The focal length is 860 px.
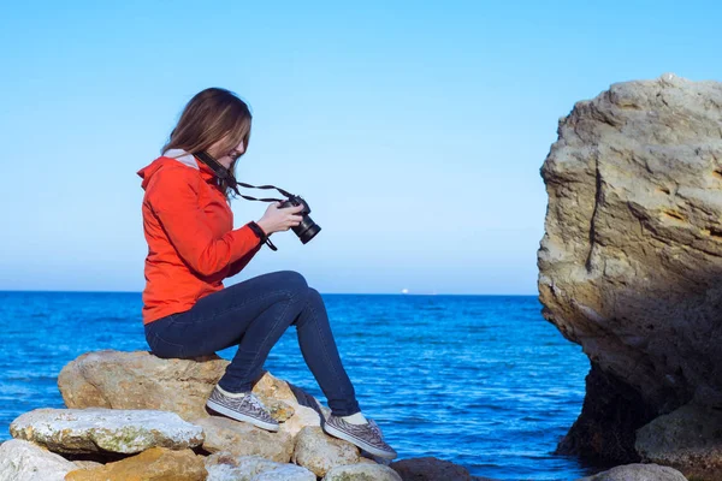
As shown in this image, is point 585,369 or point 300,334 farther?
point 585,369

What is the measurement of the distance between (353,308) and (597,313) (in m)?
69.1

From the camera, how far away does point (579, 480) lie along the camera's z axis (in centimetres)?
604

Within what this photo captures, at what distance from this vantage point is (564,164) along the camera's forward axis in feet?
23.9

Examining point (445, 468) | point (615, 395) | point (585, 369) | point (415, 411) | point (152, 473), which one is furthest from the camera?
point (585, 369)

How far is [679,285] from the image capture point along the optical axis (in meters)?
7.05

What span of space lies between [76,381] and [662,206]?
464cm

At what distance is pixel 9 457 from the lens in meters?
5.19

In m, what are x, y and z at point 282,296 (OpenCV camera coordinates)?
(-0.50, 0.35, 5.39)

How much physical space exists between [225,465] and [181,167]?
186 centimetres

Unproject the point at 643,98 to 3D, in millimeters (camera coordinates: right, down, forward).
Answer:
(2335, -1180, 7098)

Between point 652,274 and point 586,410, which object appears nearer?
point 652,274

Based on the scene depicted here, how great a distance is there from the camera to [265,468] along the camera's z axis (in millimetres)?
5137

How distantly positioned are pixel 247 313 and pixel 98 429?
3.68ft

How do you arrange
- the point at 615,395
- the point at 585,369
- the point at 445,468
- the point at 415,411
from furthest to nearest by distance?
the point at 585,369 > the point at 415,411 > the point at 615,395 > the point at 445,468

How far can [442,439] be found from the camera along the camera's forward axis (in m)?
11.2

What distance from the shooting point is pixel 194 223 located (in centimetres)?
528

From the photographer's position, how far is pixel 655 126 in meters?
6.99

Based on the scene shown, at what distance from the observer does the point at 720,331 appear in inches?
265

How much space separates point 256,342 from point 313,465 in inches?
33.9

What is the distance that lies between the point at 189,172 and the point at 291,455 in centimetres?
199

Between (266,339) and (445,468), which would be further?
(445,468)

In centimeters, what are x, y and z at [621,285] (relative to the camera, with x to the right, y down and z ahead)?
(219, 38, 720)
